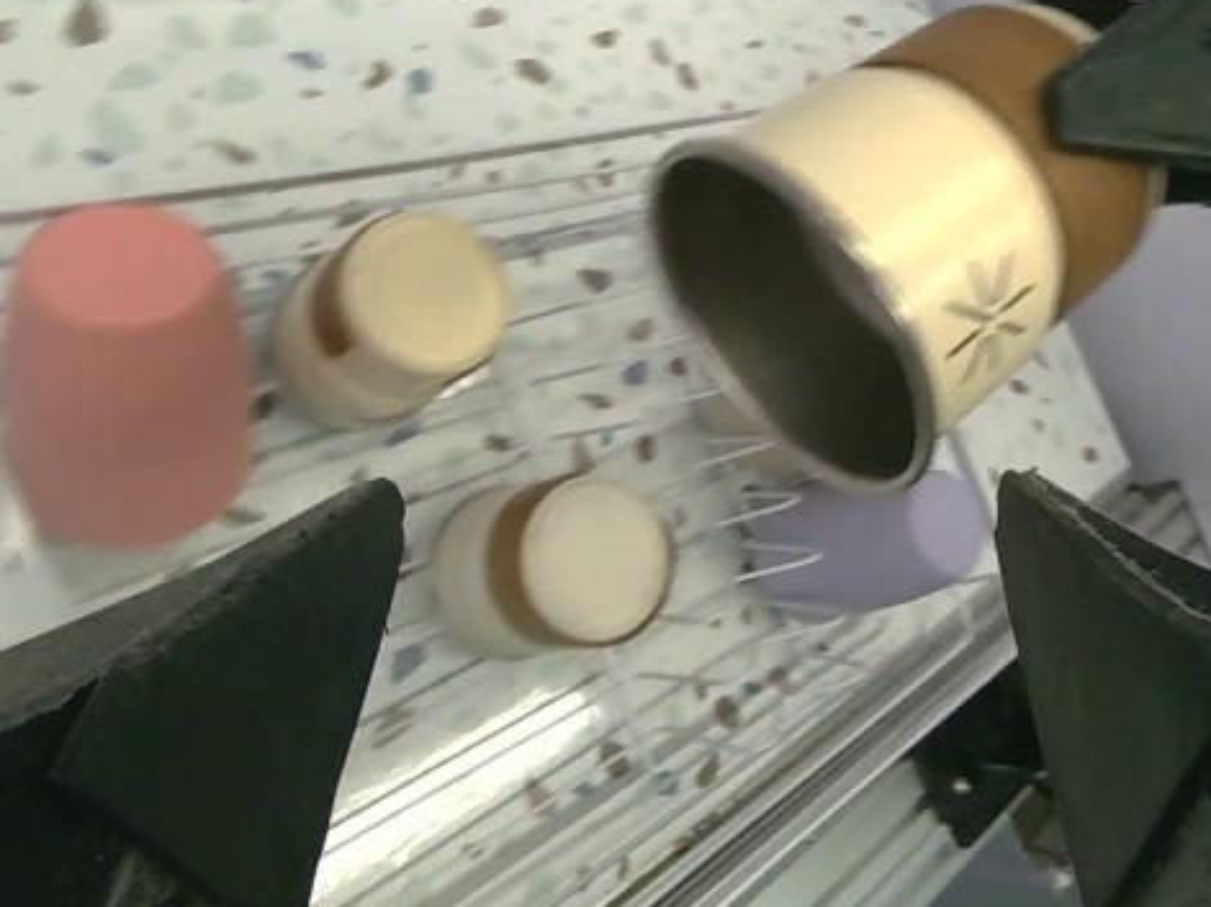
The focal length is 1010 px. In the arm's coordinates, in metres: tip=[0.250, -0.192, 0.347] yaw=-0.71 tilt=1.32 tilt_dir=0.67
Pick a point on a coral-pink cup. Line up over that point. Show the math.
Coral-pink cup: pixel (127, 355)
Where the gripper would land: (225, 659)
Offset right in the picture ≈ -0.066 m
Offset up in the picture ≈ 0.072 m
Picture right, in the arm's axes = (cos(yaw), sin(yaw)) = (cos(-0.71), sin(-0.71)) = (0.758, -0.652)
Picture up, in the arm's axes = (-sin(yaw), cos(yaw)) = (0.652, 0.758)
Move = offset right × picture right + offset up × picture up = -0.066 × (0.758, -0.652) + 0.072 × (0.652, 0.758) = (-0.003, 0.098) m
Target = tip + move = (0.250, -0.192) + (-0.003, 0.098) = (0.247, -0.094) m
Length of the move = √((-0.003)² + 0.098²) = 0.098 m
Lined up already (within 0.02 m)? 0.098 ≥ 0.02, so no
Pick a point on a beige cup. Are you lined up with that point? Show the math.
Beige cup: pixel (870, 250)
Where the gripper would land: (225, 659)
Offset right in the picture ≈ 0.020 m
Offset up in the picture ≈ 0.038 m
Picture right, in the arm's axes = (cos(yaw), sin(yaw)) = (cos(-0.71), sin(-0.71)) = (0.758, -0.652)
Picture up, in the arm's axes = (-sin(yaw), cos(yaw)) = (0.652, 0.758)
Move = offset right × picture right + offset up × picture up = 0.020 × (0.758, -0.652) + 0.038 × (0.652, 0.758) = (0.040, 0.016) m
Target = tip + move = (0.250, -0.192) + (0.040, 0.016) = (0.290, -0.176) m
Length of the move = √(0.040² + 0.016²) = 0.043 m
Lined up (within 0.02 m)? 0.043 ≥ 0.02, so no
